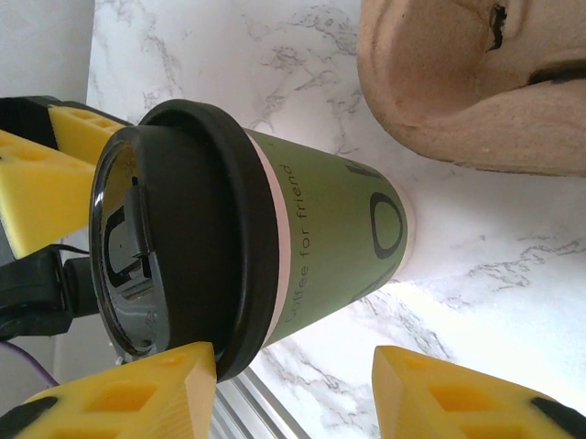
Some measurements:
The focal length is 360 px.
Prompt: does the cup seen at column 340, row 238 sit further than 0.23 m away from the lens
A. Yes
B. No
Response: B.

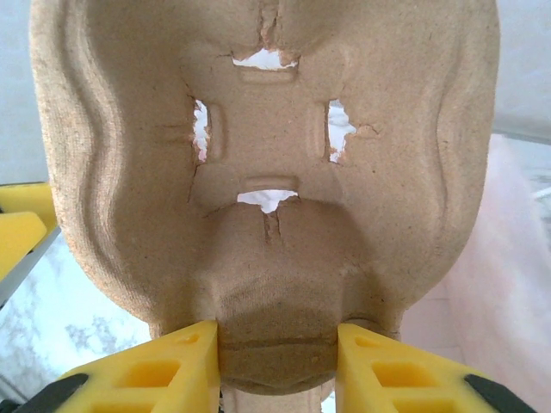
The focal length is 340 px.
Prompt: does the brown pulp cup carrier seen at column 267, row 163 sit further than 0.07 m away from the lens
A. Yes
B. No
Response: A.

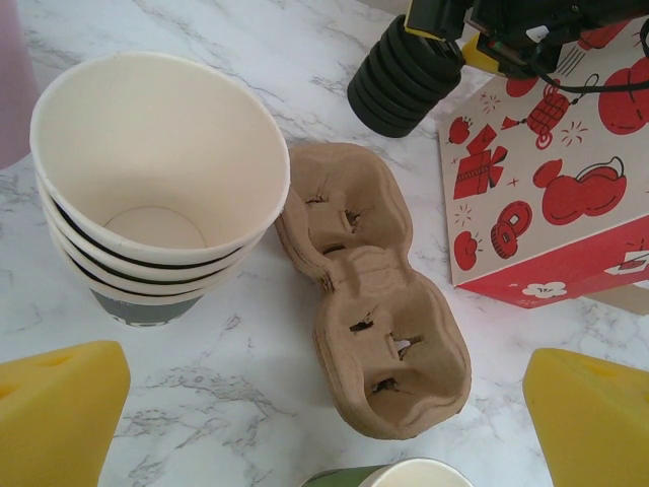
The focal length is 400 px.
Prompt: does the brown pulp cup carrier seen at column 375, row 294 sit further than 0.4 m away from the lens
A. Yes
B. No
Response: B.

